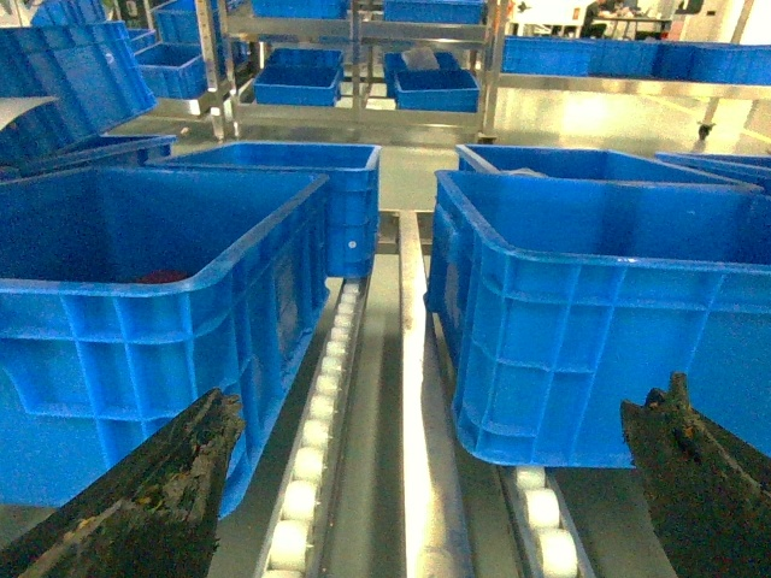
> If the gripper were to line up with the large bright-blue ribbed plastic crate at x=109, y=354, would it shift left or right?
left
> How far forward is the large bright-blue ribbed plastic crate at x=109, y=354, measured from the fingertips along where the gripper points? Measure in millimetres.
128
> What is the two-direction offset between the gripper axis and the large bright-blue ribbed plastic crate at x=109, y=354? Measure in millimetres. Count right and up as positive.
(-158, -82)
